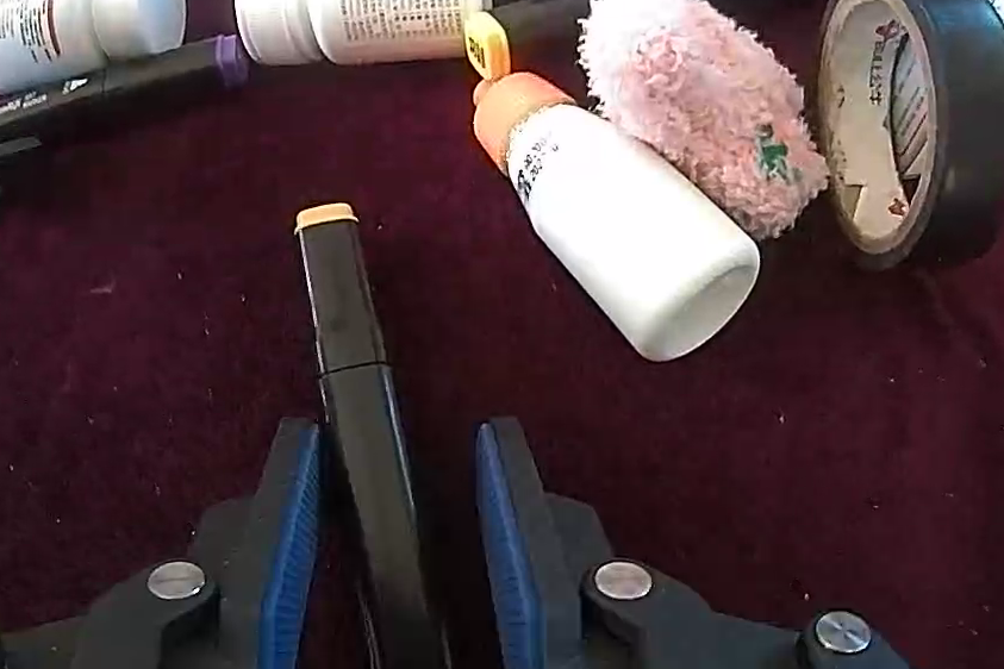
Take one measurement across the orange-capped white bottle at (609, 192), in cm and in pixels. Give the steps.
True span ≈ 2.5 cm
Edges: (550, 251), (652, 150)
Span in pixels = √((652 − 550)² + (251 − 150)²) = 144 px
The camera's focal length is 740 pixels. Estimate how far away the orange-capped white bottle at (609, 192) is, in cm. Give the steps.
Distance = focal length × true span / span in pixels = 740 × 2.5 / 144 = 12.8 cm
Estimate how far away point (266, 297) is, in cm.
15.0
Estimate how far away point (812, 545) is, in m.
0.105
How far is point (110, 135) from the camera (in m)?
0.184
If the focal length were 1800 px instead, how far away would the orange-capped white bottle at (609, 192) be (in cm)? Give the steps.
Distance = focal length × true span / span in pixels = 1800 × 2.5 / 144 = 31.2 cm
